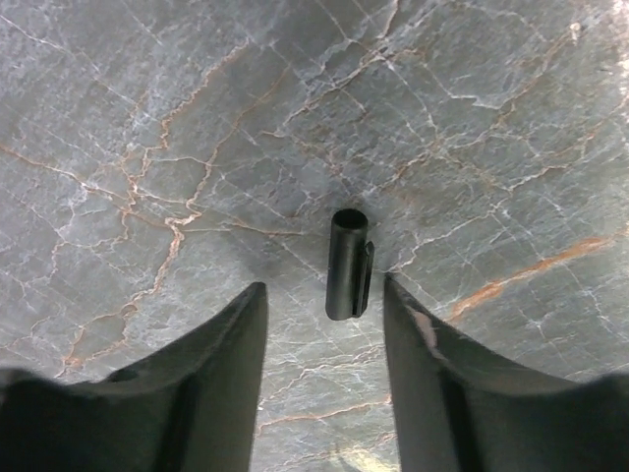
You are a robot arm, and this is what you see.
[request] For this image, determine the depth of the black cap near column 348, row 264. Use inches. No need to be exact.
[reply] about 5 inches
[request] The spot at pixel column 124, row 372 vs the spot at pixel column 44, row 208: is the first one nearer the camera? (yes/no)
[reply] yes
[request] From the camera, how far is the spot at pixel column 316, row 206, in inches? No need to be exact.
[reply] about 5 inches
[request] How far away does the spot at pixel column 342, row 371 sit from the point where this was shot, in inches? No need to be exact.
[reply] about 7 inches
[request] How far away from the viewer does the spot at pixel column 304, row 223 sit, in inches? No need to be exact.
[reply] about 5 inches
[request] For the log: distance between the spot at pixel column 367, row 400 and the black cap near column 348, row 264, in inches? No need to be exact.
[reply] about 4 inches
[request] How far into the scene is the spot at pixel column 449, row 341, counting from the camera, in inches? No need to be exact.
[reply] about 4 inches
[request] Please estimate how far the spot at pixel column 449, row 341 lies from the spot at pixel column 316, row 206. Use inches. No need to be exact.
[reply] about 2 inches
